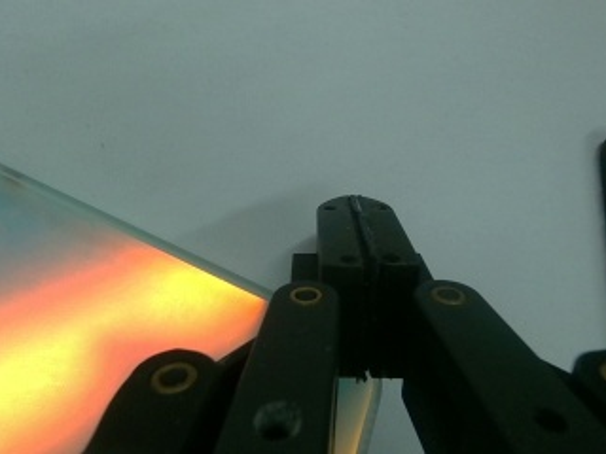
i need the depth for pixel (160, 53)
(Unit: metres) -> 0.120
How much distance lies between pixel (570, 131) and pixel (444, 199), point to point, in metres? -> 0.071
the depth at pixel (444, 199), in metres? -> 0.129
